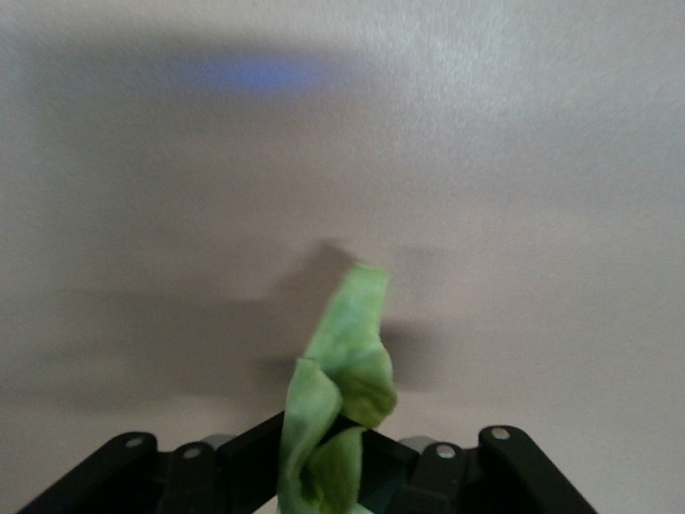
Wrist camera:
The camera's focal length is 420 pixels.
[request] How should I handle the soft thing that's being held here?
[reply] Grip it gently from both sides
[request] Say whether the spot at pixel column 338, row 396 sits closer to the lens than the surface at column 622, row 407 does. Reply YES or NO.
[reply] YES
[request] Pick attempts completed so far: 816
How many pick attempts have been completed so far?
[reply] So far, 816 pick attempts have been completed.
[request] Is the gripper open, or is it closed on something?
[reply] Closed on something
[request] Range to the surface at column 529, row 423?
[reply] 0.189 meters
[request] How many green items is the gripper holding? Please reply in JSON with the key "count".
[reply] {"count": 1}
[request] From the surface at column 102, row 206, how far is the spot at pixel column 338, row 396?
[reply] 0.098 meters
